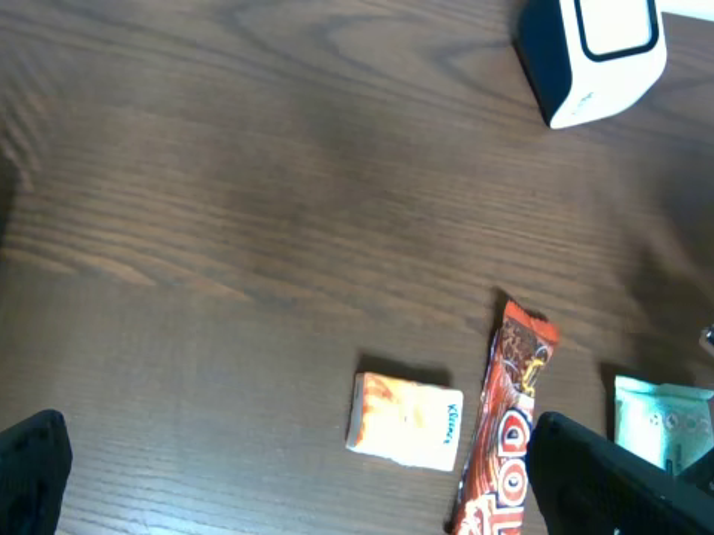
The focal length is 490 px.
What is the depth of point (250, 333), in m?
0.364
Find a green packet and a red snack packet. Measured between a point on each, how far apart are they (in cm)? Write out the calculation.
Green packet: pixel (664, 413), depth ≈ 34.7 cm
Red snack packet: pixel (494, 485), depth ≈ 33.0 cm
Difference across the image ≈ 13.8 cm
Depth difference = 34.7 - 33.0 = 1.7 cm
Total distance = sqrt(difference across the image^2 + depth difference^2) = sqrt(13.8^2 + 1.7^2) = 13.9 cm
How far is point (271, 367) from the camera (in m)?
0.359
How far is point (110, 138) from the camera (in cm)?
39.1
